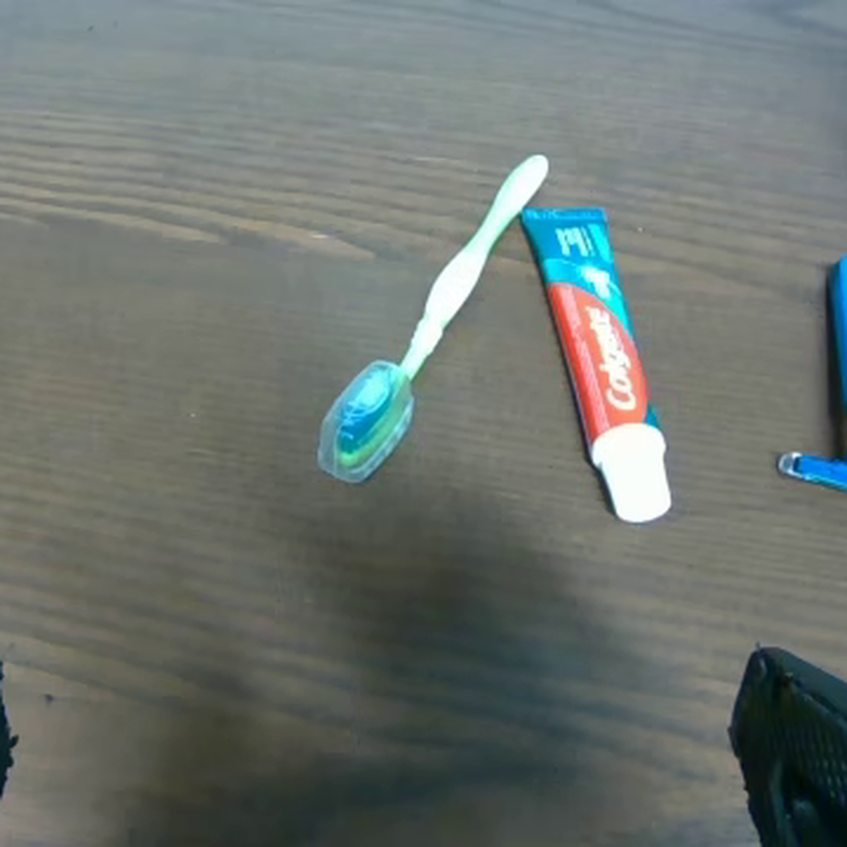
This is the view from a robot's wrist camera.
### What's the grasp width for the tube near column 568, row 238? Don't use digits.
two centimetres

### Let me know the depth of the toothbrush near column 368, row 419. Don't use digits.
twenty-three centimetres

### Tell me the distance from the viewpoint to the tube near column 568, row 238. Don't use digits.
thirty centimetres

